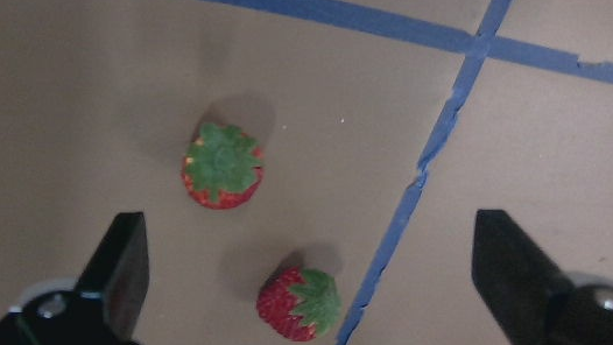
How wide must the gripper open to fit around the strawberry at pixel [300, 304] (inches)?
Somewhere near 1.3 in.
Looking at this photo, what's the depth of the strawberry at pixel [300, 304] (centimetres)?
It's 23.8 cm away.
